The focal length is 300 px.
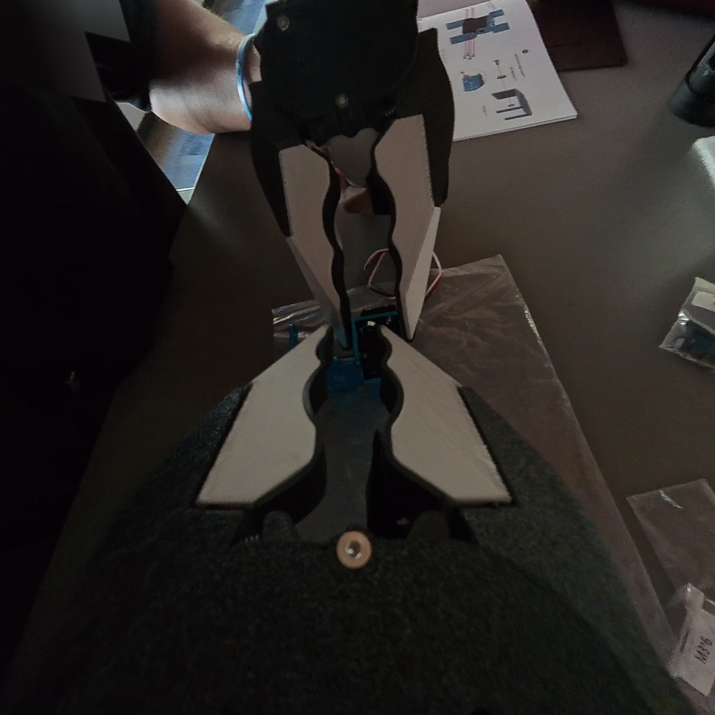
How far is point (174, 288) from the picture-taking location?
25.6 centimetres

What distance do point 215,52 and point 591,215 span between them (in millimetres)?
325

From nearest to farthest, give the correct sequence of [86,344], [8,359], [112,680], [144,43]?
1. [112,680]
2. [8,359]
3. [86,344]
4. [144,43]

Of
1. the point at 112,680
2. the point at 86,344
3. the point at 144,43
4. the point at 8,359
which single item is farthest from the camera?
the point at 144,43

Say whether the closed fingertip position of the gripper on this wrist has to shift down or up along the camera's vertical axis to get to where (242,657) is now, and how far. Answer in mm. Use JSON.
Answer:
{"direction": "down", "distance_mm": 56}

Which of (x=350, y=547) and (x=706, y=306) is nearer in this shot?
(x=350, y=547)

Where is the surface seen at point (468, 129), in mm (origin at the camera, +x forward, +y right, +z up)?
(274, 101, 208)

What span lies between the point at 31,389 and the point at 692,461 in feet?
1.21

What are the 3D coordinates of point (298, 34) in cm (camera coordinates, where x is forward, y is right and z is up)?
(13.4, -2.6, 14.4)

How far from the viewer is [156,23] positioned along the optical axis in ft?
0.82

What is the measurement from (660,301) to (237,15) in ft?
10.62

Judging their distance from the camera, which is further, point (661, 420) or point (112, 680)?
point (661, 420)

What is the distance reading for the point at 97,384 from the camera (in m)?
0.21

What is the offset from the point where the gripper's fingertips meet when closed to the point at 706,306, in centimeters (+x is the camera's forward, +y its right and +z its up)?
(3.0, 21.3, 1.6)

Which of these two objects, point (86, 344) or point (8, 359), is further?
point (86, 344)

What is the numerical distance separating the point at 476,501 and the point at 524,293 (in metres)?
0.19

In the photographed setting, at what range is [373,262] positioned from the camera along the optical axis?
23.6 cm

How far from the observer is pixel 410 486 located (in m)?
0.07

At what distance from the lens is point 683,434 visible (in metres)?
0.16

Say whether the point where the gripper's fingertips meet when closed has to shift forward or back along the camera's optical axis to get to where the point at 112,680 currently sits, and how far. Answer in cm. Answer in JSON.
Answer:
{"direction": "back", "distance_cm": 11.4}

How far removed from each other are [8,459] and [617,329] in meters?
0.36

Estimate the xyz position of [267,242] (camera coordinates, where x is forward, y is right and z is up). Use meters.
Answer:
(0.260, -0.078, 0.100)

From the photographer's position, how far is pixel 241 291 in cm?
24.4

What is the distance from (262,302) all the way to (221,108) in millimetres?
192

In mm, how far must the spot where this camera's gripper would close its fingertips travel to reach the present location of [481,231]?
150

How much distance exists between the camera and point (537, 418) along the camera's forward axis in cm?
17.7

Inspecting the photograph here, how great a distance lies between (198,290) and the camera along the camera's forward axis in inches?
9.89
